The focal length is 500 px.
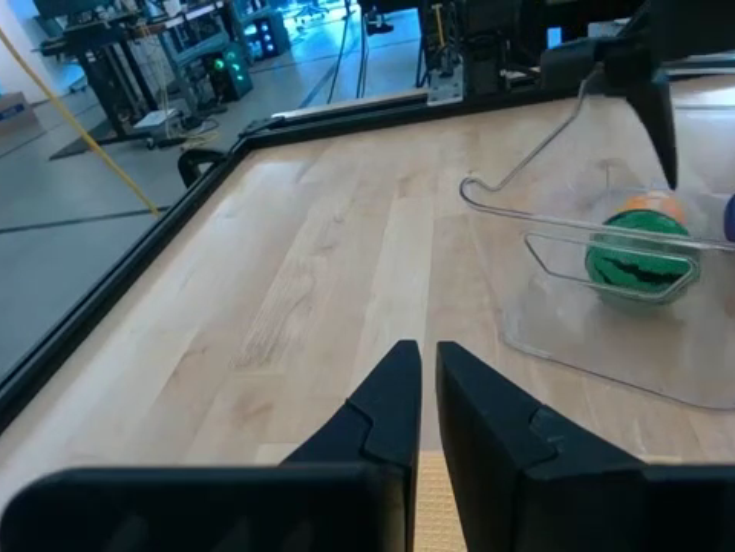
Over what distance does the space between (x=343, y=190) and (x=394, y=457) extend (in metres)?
0.529

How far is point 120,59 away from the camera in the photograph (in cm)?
368.6

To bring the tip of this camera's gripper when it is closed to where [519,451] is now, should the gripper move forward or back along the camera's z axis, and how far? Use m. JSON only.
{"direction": "back", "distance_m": 0.048}

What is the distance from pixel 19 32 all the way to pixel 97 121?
776 millimetres

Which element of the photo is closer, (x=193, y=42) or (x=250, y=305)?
(x=250, y=305)

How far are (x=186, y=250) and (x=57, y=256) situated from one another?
99.91 inches

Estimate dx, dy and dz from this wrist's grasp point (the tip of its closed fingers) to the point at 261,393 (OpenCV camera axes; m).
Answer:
(-0.085, 0.059, 0.226)

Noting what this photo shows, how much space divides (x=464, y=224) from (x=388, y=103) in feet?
1.241

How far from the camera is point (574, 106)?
60.7cm

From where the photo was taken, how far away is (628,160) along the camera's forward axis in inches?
18.99

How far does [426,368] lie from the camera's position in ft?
1.044

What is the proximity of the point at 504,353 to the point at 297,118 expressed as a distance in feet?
1.974

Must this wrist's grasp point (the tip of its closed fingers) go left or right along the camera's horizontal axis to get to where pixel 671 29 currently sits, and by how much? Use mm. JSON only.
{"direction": "right", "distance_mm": 132}

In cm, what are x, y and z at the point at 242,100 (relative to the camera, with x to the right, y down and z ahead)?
(-98.2, -138.4, 395.3)

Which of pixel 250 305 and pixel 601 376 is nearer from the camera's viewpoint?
pixel 601 376

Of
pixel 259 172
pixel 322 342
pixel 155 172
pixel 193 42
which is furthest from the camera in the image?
pixel 193 42

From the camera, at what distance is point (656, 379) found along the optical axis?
0.271 m

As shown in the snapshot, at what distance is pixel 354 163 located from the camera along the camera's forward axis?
63.4 centimetres

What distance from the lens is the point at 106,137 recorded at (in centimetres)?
406.9

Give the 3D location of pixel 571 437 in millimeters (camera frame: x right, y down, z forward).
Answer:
(27, 21, 63)

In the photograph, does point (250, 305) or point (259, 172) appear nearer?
point (250, 305)

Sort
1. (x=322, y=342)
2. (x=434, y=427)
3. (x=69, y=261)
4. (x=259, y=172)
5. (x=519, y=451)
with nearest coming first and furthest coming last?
(x=519, y=451) → (x=434, y=427) → (x=322, y=342) → (x=259, y=172) → (x=69, y=261)

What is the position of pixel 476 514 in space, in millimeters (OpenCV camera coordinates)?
(17, 37, 76)

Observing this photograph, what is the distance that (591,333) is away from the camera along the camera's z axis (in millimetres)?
310

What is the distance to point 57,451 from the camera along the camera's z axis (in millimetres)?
335

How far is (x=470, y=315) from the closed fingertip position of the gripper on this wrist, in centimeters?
24.9

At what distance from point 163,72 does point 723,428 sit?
165.61 inches
